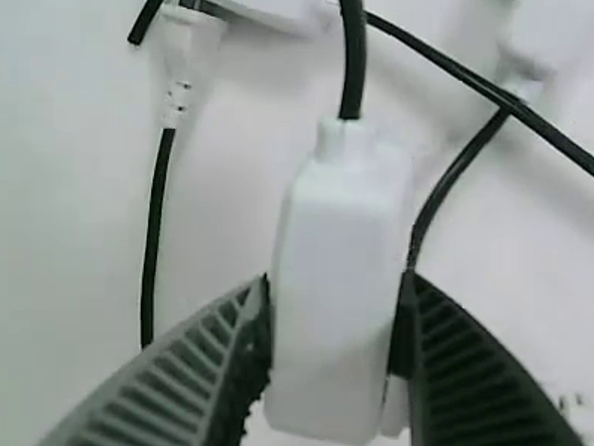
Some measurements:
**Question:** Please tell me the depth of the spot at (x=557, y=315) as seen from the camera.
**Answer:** 8.1 inches

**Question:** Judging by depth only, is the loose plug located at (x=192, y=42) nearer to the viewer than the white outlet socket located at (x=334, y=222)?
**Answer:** No

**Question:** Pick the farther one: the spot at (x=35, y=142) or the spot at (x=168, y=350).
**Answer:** The spot at (x=35, y=142)

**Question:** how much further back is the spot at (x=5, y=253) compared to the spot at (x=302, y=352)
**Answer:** 5.6 inches

